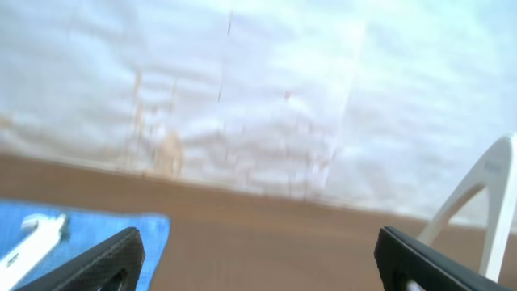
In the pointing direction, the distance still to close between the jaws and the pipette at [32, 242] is 6 inches.
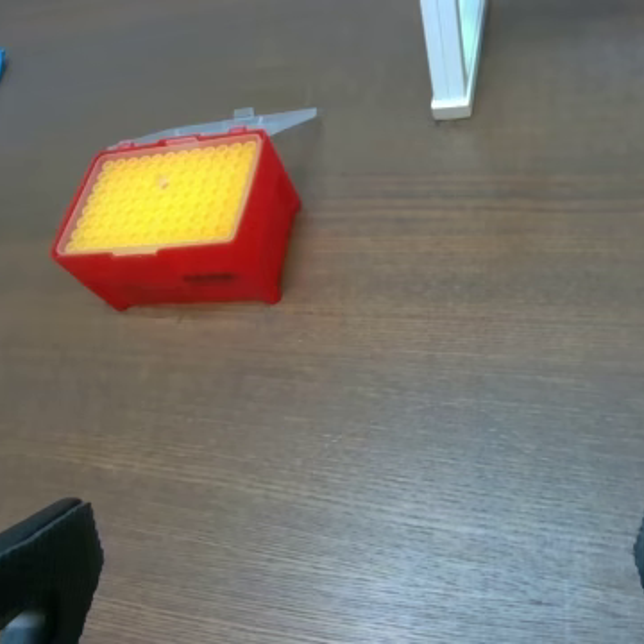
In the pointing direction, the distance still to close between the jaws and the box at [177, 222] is 9 inches.
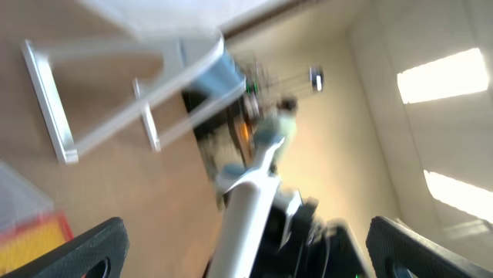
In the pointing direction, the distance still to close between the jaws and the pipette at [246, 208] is 2 inches.
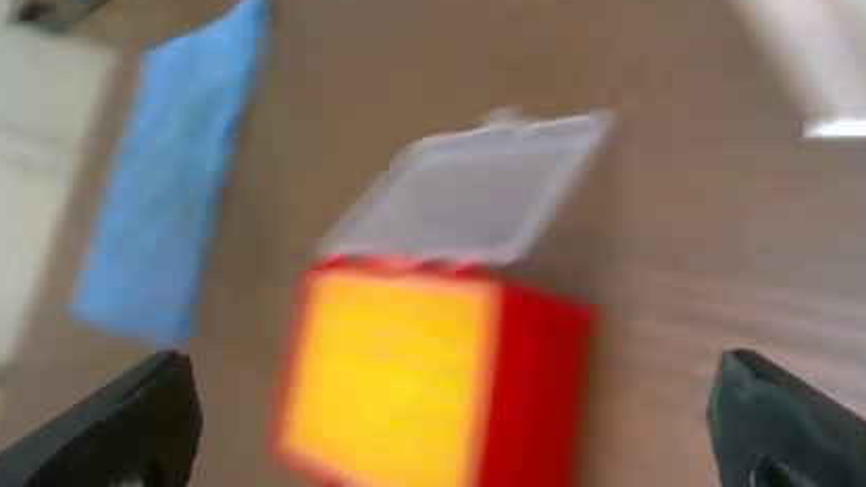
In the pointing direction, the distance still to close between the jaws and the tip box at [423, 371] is 4 inches.
